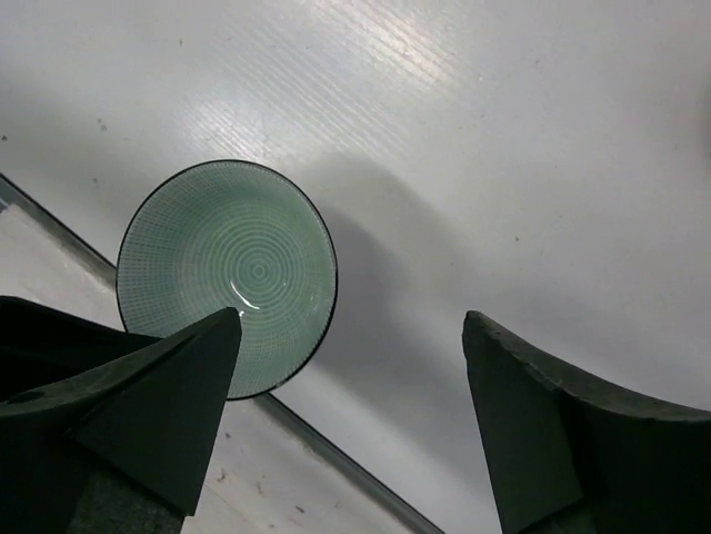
<question>Do you think point [463, 48] or point [521, 442] is closer to the camera?</question>
<answer>point [521, 442]</answer>
<question>Would you say point [43, 83] is behind point [683, 357], depth-wise, from the camera's view? Return a boolean.</question>
<answer>True</answer>
<question>Say the depth of point [460, 472]. Measure in metres. Round it.</question>
<answer>0.31</answer>
<question>Which has the larger distance to the camera, point [181, 263] or point [477, 188]?</question>
<answer>point [477, 188]</answer>
